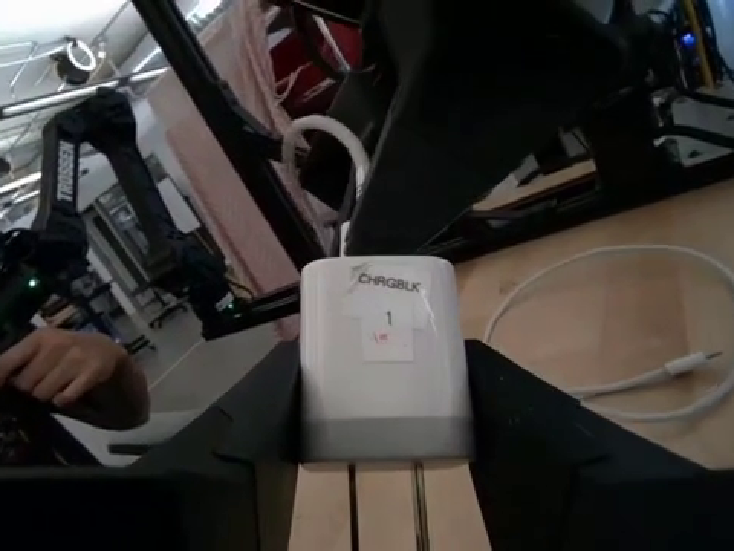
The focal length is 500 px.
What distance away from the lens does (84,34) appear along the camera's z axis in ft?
11.905

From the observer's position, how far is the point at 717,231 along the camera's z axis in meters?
0.333

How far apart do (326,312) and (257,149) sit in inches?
19.90

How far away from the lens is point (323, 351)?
0.091 metres

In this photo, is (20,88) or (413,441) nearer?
(413,441)

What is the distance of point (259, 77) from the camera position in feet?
7.103

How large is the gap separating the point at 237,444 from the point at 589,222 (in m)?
0.434

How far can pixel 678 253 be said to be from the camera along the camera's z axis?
1.095 ft

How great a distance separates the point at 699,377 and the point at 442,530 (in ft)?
0.458

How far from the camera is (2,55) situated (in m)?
3.301

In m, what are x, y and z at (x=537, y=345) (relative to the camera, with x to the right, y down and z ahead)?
(0.108, 0.045, 0.325)

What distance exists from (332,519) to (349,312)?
0.228 meters

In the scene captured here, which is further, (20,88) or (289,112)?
(20,88)

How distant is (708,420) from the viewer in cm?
21.8

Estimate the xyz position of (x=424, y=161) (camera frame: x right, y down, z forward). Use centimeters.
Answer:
(1.3, -2.6, 11.5)

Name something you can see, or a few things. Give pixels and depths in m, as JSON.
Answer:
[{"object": "block", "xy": [381, 360], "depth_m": 0.090}]

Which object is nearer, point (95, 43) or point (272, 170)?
point (272, 170)

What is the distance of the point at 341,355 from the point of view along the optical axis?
0.090 m
